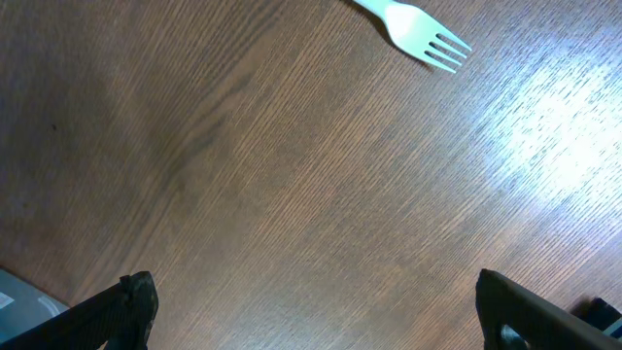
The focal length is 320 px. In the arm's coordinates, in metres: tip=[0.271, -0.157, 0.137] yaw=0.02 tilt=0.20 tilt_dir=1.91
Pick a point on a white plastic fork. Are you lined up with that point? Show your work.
White plastic fork: at (415, 30)
Going straight down, the gripper lands at: (321, 174)
Error right in the picture: about 0.059 m
Error up in the picture: about 0.099 m
Picture right, in the arm's axes = (cos(yaw), sin(yaw)) = (cos(0.02), sin(0.02)) = (1.000, 0.020)
Picture up, in the arm's axes = (-sin(yaw), cos(yaw)) = (-0.020, 1.000)
Move = error right * picture right + error up * picture up = 0.059 * (1.000, 0.020) + 0.099 * (-0.020, 1.000) = (0.057, 0.100) m
New position = tip + move = (0.271, -0.157) + (0.057, 0.100) = (0.328, -0.057) m
Length of the move = sqrt(0.057^2 + 0.100^2) = 0.115 m
Lined up (within 0.02 m)? 0.115 >= 0.02, so no
